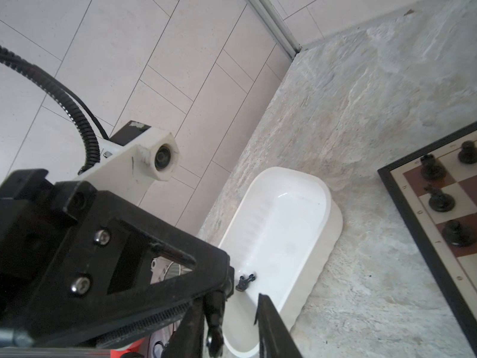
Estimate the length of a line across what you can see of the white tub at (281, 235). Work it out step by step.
Real size ~ 16.5 cm
Edge pixels: (222, 238), (313, 285)
Size in pixels = sqrt((313 - 222)**2 + (285 - 238)**2) = 102 px
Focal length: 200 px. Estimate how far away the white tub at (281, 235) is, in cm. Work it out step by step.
Distance = focal length * real size / size in pixels = 200 * 16.5 / 102 = 32.4 cm
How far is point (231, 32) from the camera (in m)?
0.53
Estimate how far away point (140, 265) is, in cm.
12.6
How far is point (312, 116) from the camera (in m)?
0.41
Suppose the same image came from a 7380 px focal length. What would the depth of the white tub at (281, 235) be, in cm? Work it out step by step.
Distance = focal length * real size / size in pixels = 7380 * 16.5 / 102 = 1193.8 cm
